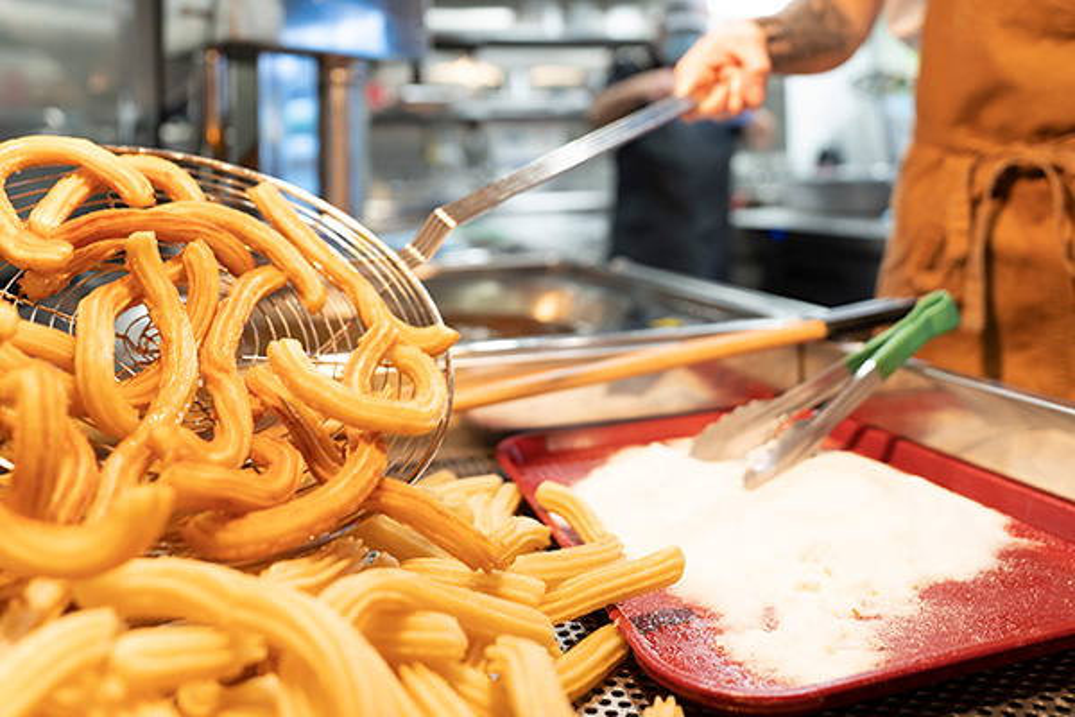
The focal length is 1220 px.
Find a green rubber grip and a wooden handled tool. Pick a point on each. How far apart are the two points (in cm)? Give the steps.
Green rubber grip: pixel (909, 334), depth ~ 85.3 cm
Wooden handled tool: pixel (678, 354), depth ~ 89.7 cm
Difference across the image ~ 15.7 cm
Depth difference = 89.7 - 85.3 = 4.4 cm
Straight-line distance = sqrt(difference across the image**2 + depth difference**2) = sqrt(15.7**2 + 4.4**2) = 16.3 cm
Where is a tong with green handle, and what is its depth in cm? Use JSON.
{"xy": [821, 397], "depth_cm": 85.5}
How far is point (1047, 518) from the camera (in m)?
0.753
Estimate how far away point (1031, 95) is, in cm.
97.2
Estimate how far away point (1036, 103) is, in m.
0.971
